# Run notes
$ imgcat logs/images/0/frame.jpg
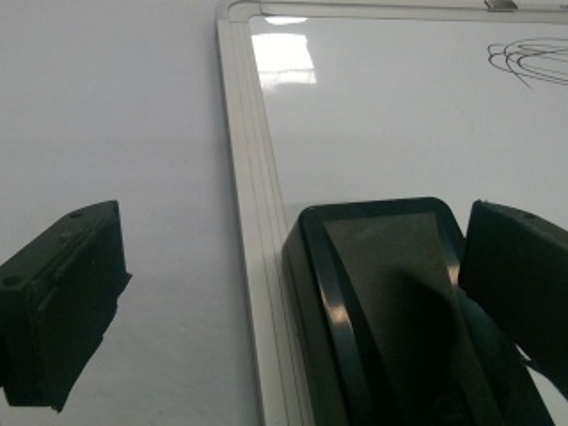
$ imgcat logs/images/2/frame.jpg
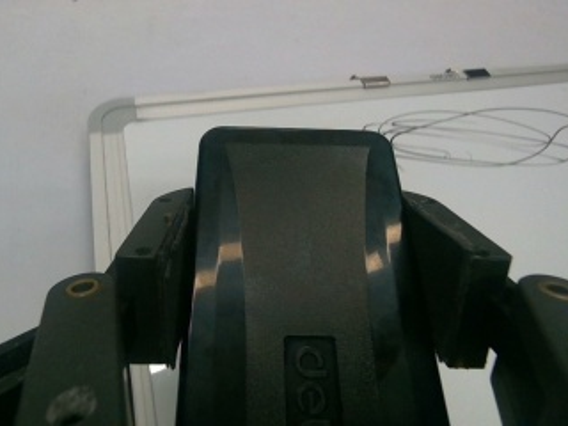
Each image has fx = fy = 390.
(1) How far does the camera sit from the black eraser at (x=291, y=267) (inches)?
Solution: 3.1 inches
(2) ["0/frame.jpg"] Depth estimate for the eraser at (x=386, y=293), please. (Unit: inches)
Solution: 4.2 inches
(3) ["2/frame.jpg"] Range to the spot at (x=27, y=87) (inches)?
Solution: 8.5 inches
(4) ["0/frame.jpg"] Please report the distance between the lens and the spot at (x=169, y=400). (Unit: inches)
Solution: 4.5 inches
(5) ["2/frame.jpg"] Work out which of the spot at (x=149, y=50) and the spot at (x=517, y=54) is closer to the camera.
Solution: The spot at (x=149, y=50)
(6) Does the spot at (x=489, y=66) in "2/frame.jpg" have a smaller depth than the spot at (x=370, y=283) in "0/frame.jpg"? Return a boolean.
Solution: False
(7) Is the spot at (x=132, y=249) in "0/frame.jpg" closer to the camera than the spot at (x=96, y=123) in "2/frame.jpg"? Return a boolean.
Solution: True
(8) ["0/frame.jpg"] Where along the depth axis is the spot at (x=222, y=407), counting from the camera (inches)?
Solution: 4.6 inches
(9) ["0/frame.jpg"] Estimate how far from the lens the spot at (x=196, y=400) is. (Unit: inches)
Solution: 4.6 inches
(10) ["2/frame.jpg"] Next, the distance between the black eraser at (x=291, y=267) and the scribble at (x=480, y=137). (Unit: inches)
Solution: 8.2 inches
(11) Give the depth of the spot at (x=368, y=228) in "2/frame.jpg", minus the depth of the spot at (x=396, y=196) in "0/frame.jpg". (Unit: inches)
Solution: -3.0 inches
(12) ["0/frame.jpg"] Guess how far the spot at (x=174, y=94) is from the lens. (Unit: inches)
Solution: 7.1 inches
